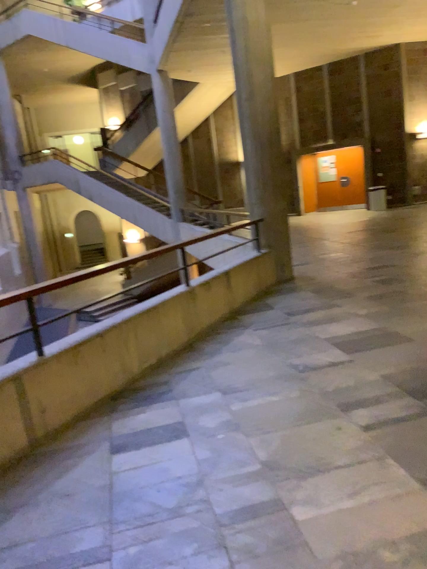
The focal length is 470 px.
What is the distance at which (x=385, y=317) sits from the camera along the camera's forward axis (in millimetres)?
4285

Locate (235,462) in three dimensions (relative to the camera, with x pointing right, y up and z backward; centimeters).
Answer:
(12, -94, -240)

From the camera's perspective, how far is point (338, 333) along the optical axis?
4.06m

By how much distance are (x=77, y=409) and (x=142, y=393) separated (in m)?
0.45

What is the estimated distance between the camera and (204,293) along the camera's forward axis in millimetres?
4809

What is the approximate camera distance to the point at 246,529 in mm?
1938

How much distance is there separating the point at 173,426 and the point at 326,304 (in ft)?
8.35

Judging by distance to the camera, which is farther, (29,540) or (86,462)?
(86,462)

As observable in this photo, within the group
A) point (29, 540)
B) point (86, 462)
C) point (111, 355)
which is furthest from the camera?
point (111, 355)

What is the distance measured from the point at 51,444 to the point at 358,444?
177 cm

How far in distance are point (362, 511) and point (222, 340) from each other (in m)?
2.41

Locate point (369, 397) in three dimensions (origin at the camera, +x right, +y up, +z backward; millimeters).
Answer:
(957, -731, -2887)

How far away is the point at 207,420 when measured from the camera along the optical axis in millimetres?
2873

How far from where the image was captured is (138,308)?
153 inches

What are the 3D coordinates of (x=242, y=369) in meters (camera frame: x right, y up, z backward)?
(0.23, -0.69, -3.57)

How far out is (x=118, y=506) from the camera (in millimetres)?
2176

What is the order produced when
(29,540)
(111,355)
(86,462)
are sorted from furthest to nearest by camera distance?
(111,355) > (86,462) > (29,540)

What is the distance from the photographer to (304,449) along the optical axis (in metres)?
2.44

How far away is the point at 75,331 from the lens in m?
3.35

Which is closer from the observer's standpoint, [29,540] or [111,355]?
[29,540]

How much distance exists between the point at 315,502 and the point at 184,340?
8.17 feet

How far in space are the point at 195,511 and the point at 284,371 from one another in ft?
5.02
